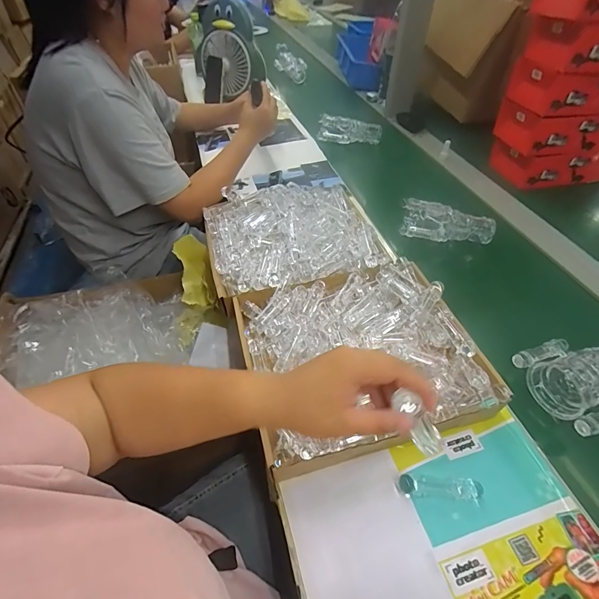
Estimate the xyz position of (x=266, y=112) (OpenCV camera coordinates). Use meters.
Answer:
(-0.079, -0.442, 0.838)

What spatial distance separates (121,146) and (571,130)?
100.6cm

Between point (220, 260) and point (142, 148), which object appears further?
point (142, 148)

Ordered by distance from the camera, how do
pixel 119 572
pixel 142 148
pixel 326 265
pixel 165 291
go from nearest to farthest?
pixel 119 572 → pixel 326 265 → pixel 142 148 → pixel 165 291

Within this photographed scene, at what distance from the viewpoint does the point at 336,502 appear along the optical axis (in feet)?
1.434

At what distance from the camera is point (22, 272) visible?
1.784 m

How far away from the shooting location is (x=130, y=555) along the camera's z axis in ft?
0.760

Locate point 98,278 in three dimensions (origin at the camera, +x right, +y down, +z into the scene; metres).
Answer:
(-0.459, -0.048, 0.813)

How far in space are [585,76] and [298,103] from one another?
1.084 m

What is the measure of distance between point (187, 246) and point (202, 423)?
467 mm

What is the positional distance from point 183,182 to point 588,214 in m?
1.120

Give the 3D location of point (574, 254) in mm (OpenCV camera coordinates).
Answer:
(591, -97, 763)

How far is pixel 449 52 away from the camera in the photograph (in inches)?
45.40

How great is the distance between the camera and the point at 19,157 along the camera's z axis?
2.008m

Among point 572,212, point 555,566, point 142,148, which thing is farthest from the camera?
point 572,212

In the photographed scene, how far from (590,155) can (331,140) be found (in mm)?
666

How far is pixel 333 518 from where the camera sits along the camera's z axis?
16.98 inches

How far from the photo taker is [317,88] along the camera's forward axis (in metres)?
1.533

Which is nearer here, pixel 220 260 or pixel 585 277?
pixel 220 260

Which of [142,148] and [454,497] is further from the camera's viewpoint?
[142,148]

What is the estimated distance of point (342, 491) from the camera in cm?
44.1

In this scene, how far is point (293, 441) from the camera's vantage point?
16.01 inches

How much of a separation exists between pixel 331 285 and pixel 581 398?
0.381m
